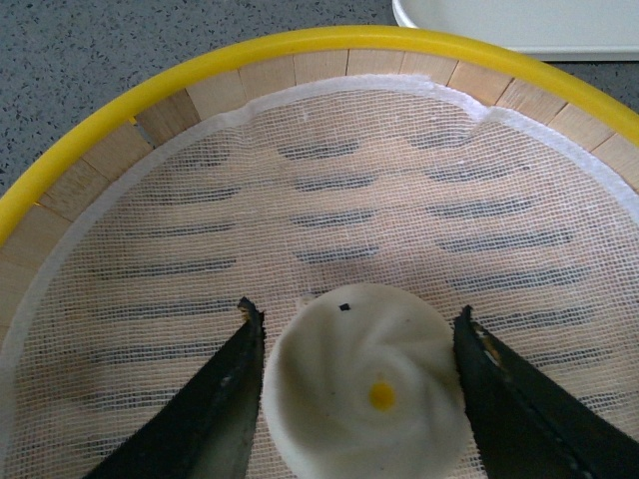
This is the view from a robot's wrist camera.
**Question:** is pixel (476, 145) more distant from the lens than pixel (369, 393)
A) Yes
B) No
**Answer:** A

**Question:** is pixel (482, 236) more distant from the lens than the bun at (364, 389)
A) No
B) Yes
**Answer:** B

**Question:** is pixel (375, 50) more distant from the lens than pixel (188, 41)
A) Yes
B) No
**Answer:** B

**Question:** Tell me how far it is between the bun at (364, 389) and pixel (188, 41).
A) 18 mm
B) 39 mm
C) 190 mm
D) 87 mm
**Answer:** C

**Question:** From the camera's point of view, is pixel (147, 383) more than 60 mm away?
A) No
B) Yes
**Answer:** B

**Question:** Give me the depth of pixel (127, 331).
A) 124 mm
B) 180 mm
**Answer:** A

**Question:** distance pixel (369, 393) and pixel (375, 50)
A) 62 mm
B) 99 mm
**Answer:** B

